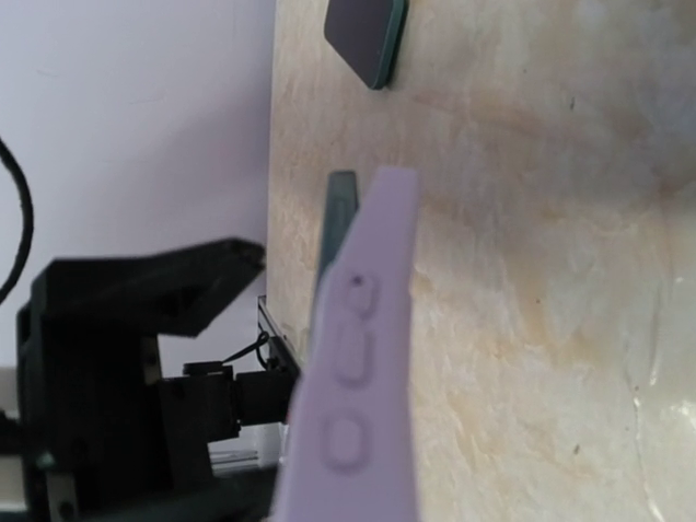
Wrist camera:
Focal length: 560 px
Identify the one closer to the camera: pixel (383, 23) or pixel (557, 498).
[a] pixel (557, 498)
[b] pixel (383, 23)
a
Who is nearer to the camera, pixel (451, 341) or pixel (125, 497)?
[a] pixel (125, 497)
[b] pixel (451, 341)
a
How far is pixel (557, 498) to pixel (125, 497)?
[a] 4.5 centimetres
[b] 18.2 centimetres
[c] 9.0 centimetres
b
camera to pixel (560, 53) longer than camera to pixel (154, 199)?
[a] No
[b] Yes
a
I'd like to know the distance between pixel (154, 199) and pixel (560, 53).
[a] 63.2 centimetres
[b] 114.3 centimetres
a
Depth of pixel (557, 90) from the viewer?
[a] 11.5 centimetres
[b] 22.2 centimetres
b
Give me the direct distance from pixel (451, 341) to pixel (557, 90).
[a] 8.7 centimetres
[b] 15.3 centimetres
b
